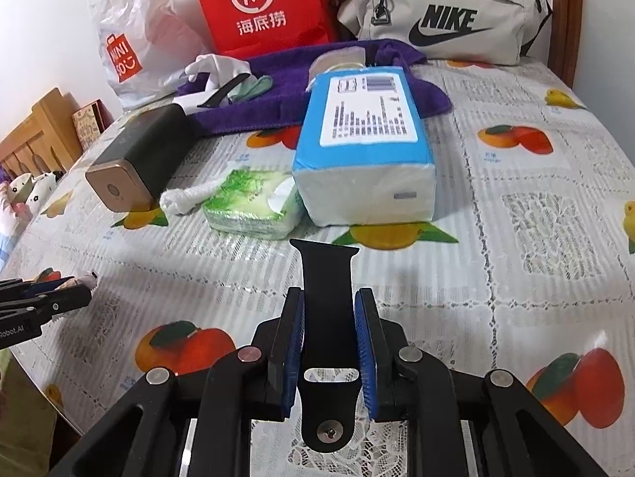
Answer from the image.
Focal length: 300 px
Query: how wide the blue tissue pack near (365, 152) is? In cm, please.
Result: The blue tissue pack near (365, 152): about 8.6 centimetres.
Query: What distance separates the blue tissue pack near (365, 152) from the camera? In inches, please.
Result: Approximately 7.1 inches.
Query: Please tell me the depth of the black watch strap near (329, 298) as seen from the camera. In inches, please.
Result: I'd say 4.6 inches.
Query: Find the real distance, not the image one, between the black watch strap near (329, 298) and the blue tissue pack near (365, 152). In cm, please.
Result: approx 9.9 centimetres
